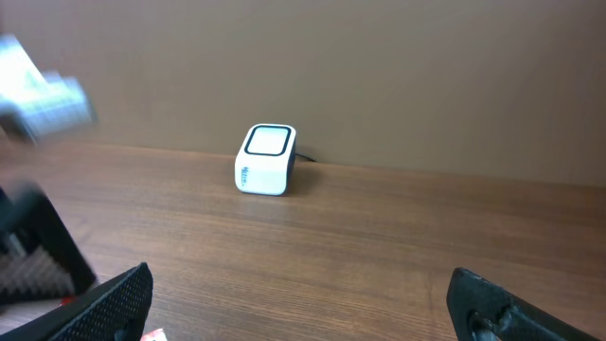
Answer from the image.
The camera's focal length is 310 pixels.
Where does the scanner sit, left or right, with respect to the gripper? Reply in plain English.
The side of the gripper that the scanner is on is the left.
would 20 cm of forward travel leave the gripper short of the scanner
yes
